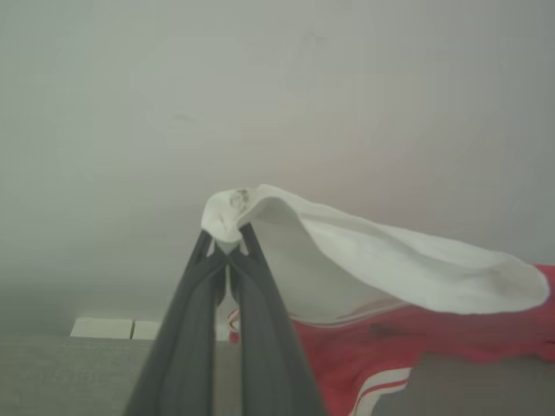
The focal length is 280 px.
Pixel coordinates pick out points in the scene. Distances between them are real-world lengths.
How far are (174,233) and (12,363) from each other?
0.210m

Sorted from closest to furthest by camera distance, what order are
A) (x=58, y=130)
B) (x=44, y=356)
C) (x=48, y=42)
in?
(x=44, y=356), (x=48, y=42), (x=58, y=130)

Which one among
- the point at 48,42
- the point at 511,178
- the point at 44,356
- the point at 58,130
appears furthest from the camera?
the point at 511,178

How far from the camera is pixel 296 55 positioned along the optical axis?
0.267m

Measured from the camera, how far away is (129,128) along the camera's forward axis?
11.50 inches

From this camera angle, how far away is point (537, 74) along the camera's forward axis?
0.300m

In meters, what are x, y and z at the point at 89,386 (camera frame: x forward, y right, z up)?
(0.191, -0.135, -0.130)

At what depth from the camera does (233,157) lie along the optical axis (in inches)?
12.66

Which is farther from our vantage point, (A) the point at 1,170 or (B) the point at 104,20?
(A) the point at 1,170

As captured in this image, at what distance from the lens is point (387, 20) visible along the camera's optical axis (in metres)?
0.259

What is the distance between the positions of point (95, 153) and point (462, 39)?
393 mm

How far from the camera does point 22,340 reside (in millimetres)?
201

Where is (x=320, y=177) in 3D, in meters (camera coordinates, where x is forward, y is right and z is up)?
(0.345, 0.050, 0.037)

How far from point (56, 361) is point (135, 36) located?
284 millimetres

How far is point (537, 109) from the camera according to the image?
1.051 feet

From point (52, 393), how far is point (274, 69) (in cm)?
32.0

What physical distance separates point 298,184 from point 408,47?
0.172m

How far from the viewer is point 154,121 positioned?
11.44 inches

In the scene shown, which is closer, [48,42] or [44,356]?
[44,356]

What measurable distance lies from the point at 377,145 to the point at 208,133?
185mm

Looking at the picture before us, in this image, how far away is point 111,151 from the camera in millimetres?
304

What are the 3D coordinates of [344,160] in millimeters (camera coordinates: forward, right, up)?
(335, 75, 55)

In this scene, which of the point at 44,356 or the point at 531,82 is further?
the point at 531,82
